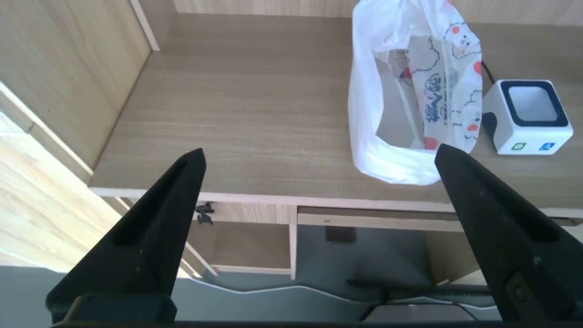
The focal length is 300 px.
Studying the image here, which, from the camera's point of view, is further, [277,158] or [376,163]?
[277,158]

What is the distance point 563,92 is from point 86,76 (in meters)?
0.849

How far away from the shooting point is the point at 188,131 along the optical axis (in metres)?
0.518

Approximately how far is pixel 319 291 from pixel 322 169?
729 millimetres

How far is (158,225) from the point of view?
3.46 inches

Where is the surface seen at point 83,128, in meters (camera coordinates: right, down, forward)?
(-0.312, -0.065, 0.455)

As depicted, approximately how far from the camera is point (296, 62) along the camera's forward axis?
24.50 inches

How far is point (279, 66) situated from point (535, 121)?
1.467ft

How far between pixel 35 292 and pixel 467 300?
1524mm

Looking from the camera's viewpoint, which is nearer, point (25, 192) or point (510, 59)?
point (25, 192)

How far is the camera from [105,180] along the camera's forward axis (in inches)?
18.33

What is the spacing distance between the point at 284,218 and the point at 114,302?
507 mm

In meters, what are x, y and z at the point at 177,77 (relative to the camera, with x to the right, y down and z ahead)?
(-0.221, -0.181, 0.590)

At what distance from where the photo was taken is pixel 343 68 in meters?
0.613

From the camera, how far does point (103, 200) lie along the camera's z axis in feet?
1.711

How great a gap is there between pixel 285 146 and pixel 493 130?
1.143 ft

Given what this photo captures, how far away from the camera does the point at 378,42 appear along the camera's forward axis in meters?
0.584

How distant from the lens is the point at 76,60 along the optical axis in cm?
43.1

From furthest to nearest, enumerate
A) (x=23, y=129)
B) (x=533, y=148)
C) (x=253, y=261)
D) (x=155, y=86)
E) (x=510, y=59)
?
(x=253, y=261) → (x=510, y=59) → (x=155, y=86) → (x=533, y=148) → (x=23, y=129)

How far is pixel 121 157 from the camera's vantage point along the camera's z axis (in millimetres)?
488

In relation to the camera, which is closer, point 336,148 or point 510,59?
point 336,148

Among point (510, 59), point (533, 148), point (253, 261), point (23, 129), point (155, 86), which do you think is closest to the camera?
point (23, 129)

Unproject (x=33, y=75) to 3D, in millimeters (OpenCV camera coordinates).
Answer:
(-312, -117, 367)
